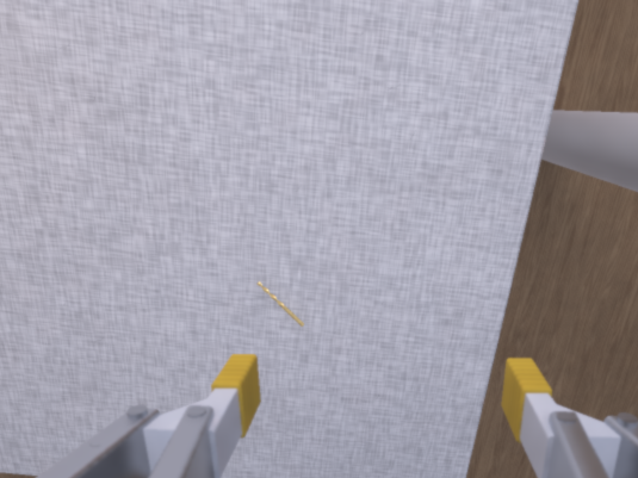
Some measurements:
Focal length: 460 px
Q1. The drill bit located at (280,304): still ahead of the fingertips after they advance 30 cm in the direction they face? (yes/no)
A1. No.

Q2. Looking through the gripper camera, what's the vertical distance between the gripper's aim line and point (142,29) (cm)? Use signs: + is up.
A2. 14.2

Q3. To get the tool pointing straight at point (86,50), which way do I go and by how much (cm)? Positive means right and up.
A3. [-20.7, 12.9]

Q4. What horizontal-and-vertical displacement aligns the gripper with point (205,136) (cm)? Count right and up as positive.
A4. [-13.2, 7.2]

